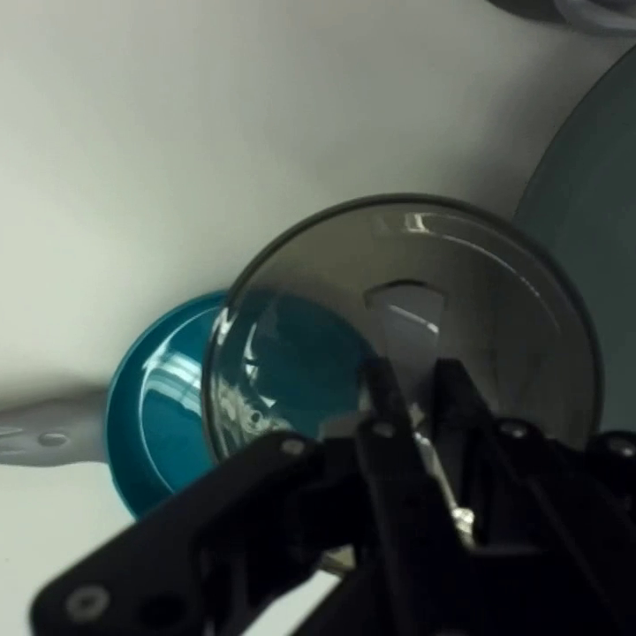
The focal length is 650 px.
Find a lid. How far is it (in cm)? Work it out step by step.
Location: (405, 279)
Edges: (214, 330), (586, 316)
Apparent size = √((586 − 214)² + (330 − 316)²) = 372 px
Physical size ≈ 10.6 cm
Depth = focal length × physical size ÷ apparent size = 650 × 10.6 ÷ 372 = 18.5 cm
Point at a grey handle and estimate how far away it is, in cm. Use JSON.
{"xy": [44, 434], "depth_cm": 25.2}
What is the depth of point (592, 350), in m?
0.187
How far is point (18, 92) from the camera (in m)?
0.251
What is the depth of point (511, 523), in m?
0.110
